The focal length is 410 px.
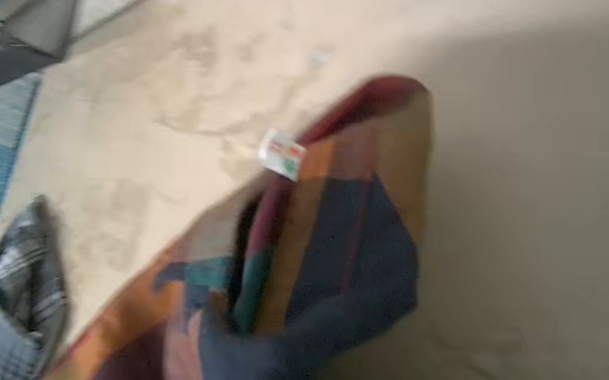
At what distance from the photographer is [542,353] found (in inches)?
6.87

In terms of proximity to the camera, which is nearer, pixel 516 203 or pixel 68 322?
pixel 516 203

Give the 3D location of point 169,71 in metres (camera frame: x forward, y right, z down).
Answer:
(0.402, -0.140, -0.115)

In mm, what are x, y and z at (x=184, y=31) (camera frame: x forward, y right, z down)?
(408, -127, -156)

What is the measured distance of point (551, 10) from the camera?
0.208 metres

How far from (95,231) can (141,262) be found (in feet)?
0.321

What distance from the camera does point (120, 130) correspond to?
431 millimetres

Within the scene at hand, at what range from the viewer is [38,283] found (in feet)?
1.287

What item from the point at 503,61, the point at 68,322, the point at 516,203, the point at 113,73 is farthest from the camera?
the point at 113,73

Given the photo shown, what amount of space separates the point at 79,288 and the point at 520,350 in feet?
1.238

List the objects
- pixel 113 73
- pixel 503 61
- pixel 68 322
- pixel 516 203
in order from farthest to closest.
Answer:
pixel 113 73
pixel 68 322
pixel 503 61
pixel 516 203

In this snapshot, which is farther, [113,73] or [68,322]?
[113,73]

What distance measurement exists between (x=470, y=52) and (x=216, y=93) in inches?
7.88

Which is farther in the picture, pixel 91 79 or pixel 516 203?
pixel 91 79

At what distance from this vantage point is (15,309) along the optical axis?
36.8cm

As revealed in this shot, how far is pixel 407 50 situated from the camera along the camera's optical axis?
0.816 ft

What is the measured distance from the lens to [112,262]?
0.367 m

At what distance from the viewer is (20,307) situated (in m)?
0.373

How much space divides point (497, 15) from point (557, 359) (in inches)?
5.90

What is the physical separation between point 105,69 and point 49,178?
6.25 inches

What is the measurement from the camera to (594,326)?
0.169 metres

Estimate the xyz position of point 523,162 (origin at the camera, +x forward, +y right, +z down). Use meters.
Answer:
(0.196, 0.093, -0.012)

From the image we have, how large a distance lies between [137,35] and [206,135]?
0.233m
